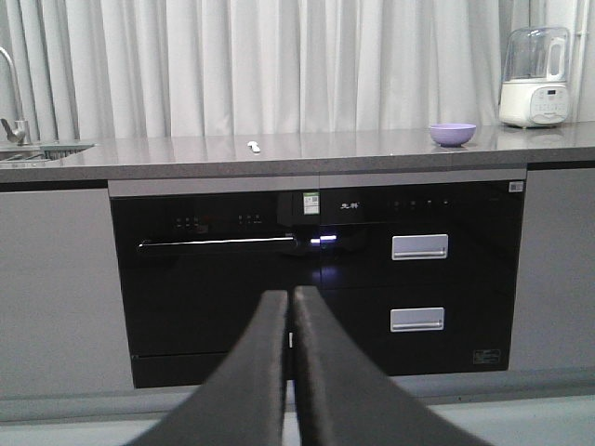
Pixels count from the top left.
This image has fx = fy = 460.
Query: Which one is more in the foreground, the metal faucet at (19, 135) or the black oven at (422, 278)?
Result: the black oven
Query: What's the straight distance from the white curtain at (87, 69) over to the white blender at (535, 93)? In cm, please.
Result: 168.4 cm
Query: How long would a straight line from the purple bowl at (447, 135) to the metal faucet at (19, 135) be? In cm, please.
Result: 147.4 cm
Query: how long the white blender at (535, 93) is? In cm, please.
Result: 37.2 cm
